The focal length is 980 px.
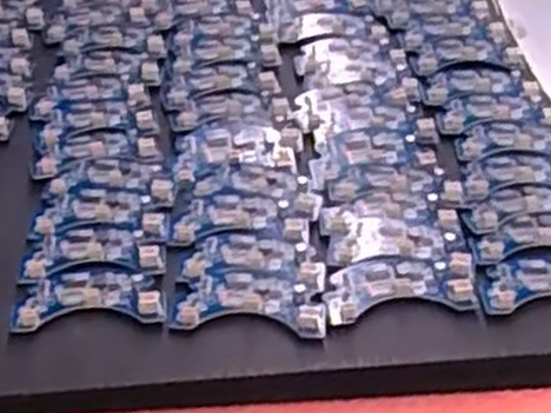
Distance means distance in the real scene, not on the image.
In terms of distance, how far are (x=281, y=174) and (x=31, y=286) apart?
13.7cm

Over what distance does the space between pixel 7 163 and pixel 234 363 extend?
18.3 cm

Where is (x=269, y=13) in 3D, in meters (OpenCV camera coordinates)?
(-0.004, -0.123, 0.622)

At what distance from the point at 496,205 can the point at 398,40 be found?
15.9 cm

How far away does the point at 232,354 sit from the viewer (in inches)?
16.20

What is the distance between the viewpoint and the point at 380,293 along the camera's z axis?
43.3 centimetres

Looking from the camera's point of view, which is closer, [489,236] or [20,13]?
[489,236]

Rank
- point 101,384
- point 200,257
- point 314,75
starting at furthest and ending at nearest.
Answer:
1. point 314,75
2. point 200,257
3. point 101,384

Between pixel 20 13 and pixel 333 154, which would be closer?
pixel 333 154

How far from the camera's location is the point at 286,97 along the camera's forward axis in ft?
1.811

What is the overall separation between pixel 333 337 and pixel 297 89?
19.0 centimetres

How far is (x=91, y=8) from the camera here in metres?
0.625

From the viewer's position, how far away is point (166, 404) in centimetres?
41.2

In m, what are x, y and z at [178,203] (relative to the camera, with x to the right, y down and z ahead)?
(-0.047, -0.001, 0.478)

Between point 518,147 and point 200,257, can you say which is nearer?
point 200,257

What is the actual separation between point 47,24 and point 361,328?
1.010ft

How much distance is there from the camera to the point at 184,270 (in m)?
0.443

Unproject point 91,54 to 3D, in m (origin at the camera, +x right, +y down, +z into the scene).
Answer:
(-0.110, -0.091, 0.582)

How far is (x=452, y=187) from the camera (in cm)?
48.5

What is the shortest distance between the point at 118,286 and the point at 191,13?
0.817ft

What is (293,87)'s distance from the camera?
56.3 centimetres

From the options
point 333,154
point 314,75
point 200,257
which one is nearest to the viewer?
point 200,257

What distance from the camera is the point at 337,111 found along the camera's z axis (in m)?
0.538
